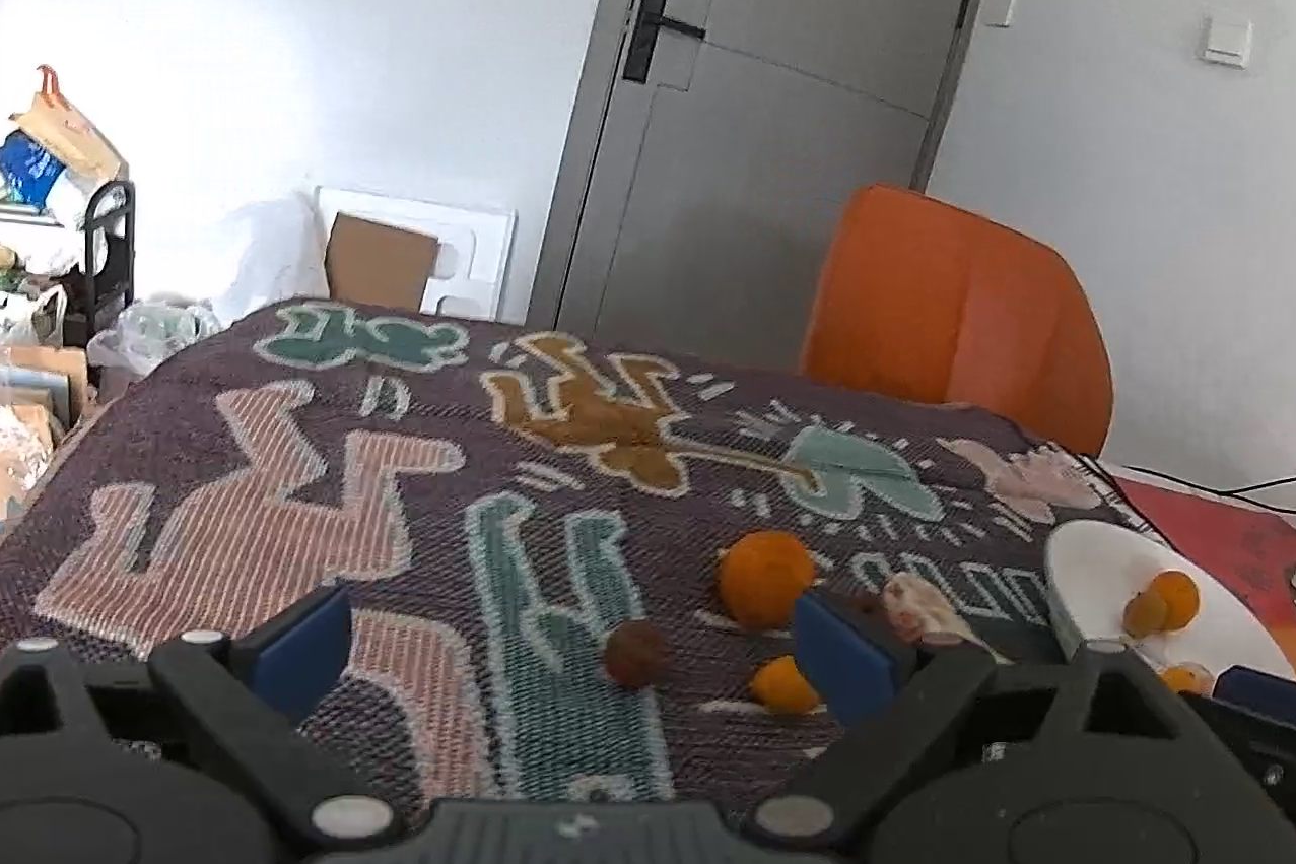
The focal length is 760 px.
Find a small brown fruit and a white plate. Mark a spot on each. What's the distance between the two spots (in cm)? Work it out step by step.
Small brown fruit: pixel (634, 654), depth ≈ 25.0 cm
White plate: pixel (1083, 579), depth ≈ 35.4 cm
Gap across the image ≈ 26.9 cm
Depth gap = 35.4 - 25.0 = 10.4 cm
Total distance = √(gap across the image² + depth gap²) = √(26.9² + 10.4²) = 28.8 cm
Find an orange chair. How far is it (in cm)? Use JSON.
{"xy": [954, 312], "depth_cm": 83.9}
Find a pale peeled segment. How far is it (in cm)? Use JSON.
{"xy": [916, 606], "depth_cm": 30.7}
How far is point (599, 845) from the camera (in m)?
0.056
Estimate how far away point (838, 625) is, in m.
0.120
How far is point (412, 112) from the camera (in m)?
1.537
